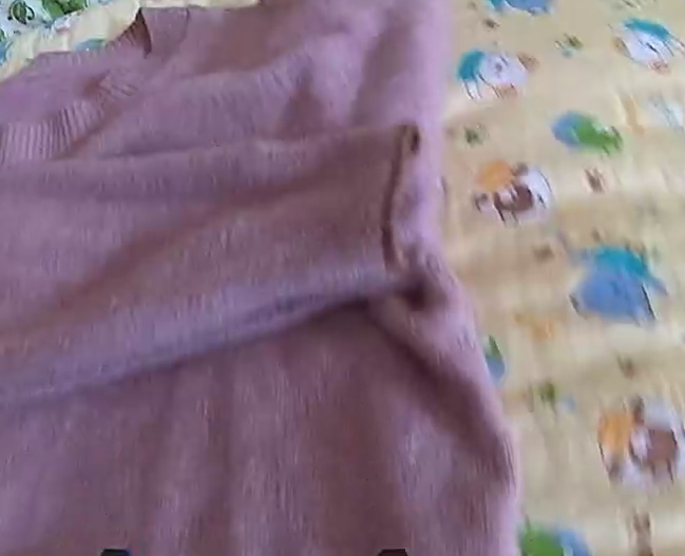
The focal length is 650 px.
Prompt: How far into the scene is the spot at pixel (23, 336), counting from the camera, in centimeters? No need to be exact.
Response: 27 centimeters

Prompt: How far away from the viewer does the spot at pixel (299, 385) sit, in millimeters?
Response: 228 millimeters

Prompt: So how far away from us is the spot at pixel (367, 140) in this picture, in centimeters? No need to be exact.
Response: 25 centimeters

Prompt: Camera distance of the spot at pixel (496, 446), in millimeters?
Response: 187 millimeters

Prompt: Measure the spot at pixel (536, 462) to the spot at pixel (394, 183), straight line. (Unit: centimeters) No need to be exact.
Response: 11 centimeters

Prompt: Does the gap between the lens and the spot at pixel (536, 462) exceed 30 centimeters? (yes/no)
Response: no

